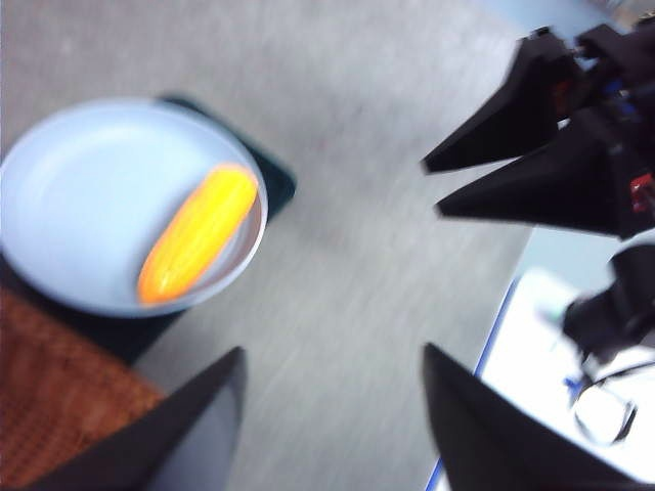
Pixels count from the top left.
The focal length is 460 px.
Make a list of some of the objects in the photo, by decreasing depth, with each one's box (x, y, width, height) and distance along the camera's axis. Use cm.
white plate: [0, 99, 267, 218], 39.8 cm
yellow corn cob: [137, 164, 120, 139], 37.6 cm
black tray: [0, 94, 296, 269], 34.9 cm
brown wicker basket: [0, 287, 162, 200], 29.1 cm

